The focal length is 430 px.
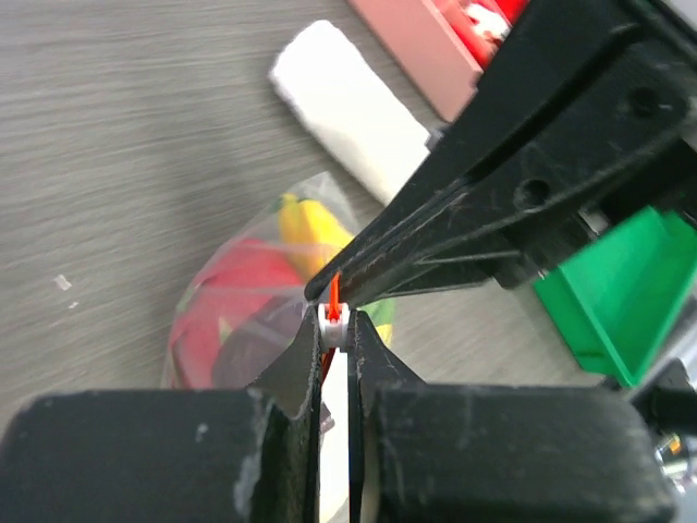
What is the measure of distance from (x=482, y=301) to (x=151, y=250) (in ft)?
1.145

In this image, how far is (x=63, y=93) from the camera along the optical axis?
32.6cm

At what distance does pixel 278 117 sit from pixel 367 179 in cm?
10.5

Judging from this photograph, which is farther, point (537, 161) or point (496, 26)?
point (496, 26)

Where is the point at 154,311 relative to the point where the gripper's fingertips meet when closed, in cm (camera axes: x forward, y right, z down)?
(17.7, -14.7, 1.8)

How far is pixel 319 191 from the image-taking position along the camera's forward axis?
0.412m

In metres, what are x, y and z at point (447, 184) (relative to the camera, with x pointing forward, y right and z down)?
(0.136, 0.031, -0.025)

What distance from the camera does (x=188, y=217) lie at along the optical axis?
13.89 inches

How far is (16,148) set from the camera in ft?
1.000

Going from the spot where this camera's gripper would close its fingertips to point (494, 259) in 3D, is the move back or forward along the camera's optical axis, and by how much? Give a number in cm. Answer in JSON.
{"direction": "forward", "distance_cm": 2.7}

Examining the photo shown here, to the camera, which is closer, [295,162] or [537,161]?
[537,161]

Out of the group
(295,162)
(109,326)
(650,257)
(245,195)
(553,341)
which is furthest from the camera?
(650,257)

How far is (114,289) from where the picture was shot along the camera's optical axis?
0.317 metres

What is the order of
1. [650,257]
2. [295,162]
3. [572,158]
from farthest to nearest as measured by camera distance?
1. [650,257]
2. [295,162]
3. [572,158]

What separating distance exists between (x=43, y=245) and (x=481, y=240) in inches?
11.92

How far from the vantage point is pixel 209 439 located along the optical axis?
3.1 centimetres

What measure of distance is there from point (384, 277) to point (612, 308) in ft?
1.925

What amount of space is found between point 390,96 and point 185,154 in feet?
0.639

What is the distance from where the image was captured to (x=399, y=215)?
0.472 feet

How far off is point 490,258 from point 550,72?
7.9 cm

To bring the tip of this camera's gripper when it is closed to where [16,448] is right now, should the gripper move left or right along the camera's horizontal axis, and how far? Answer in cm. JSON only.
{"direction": "left", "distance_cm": 2.1}

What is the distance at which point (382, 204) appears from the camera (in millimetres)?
432

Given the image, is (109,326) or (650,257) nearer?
(109,326)

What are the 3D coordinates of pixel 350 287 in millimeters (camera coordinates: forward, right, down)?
(147, 0, 8)

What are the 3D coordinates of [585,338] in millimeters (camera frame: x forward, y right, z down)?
(509, 283, 89)

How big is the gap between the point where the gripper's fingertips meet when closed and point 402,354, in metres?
0.289

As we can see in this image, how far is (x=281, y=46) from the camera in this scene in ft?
1.405
